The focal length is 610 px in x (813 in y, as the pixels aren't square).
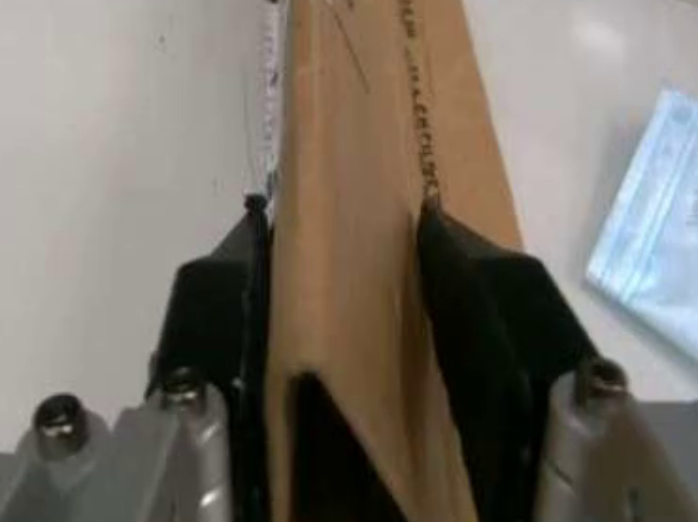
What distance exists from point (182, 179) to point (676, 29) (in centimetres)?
23.5

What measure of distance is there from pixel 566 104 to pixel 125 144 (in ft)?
0.536

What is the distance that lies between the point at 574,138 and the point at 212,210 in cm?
13.6

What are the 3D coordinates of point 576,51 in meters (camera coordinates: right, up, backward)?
(0.094, 0.066, -0.264)

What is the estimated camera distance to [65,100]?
0.183 metres

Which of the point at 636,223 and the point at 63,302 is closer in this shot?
the point at 63,302

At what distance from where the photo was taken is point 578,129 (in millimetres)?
235

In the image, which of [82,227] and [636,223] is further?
[636,223]

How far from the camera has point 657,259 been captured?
19.9 cm

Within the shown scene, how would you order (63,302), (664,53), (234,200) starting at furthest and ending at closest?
(664,53) > (234,200) > (63,302)

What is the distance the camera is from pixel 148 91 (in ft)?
0.638

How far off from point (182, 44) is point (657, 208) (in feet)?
0.542

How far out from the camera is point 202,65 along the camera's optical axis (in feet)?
0.683

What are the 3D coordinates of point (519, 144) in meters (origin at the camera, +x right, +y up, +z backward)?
(0.060, 0.031, -0.223)

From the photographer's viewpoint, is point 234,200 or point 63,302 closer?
point 63,302

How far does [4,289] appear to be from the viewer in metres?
0.145

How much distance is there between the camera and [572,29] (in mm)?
272

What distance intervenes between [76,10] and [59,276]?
9.2cm

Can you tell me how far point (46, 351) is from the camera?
14.0 centimetres

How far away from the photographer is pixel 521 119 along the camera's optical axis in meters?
0.231

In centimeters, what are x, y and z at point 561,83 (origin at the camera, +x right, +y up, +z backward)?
(8.2, 5.2, -24.9)

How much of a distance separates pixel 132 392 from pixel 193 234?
0.042 metres

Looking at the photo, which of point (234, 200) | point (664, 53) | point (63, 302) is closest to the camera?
point (63, 302)
